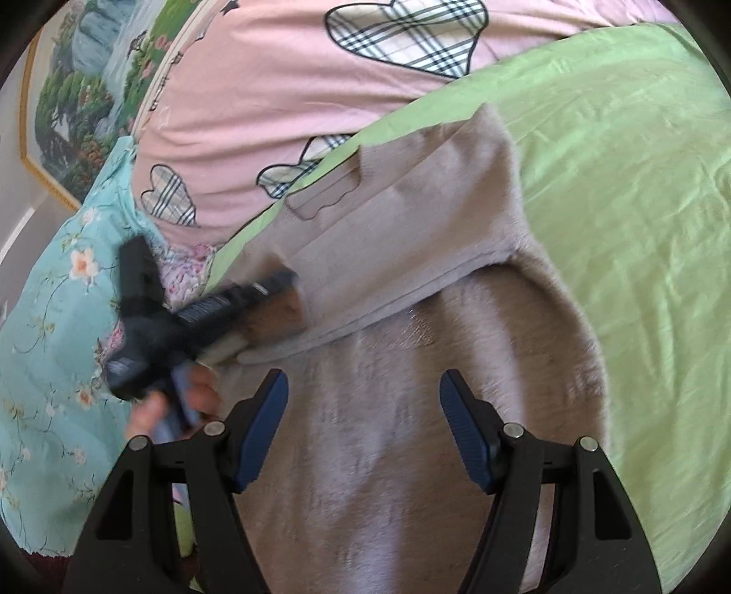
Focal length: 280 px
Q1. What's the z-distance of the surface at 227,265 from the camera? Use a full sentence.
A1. The surface at 227,265 sits 514 millimetres from the camera.

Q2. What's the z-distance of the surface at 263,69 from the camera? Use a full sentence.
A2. The surface at 263,69 sits 278 millimetres from the camera.

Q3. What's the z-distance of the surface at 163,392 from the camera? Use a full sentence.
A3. The surface at 163,392 sits 138 millimetres from the camera.

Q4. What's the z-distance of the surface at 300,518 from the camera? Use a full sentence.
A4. The surface at 300,518 sits 155 millimetres from the camera.

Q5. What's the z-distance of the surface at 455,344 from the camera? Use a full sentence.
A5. The surface at 455,344 sits 167 millimetres from the camera.

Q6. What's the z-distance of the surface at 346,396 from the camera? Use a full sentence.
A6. The surface at 346,396 sits 201 millimetres from the camera.

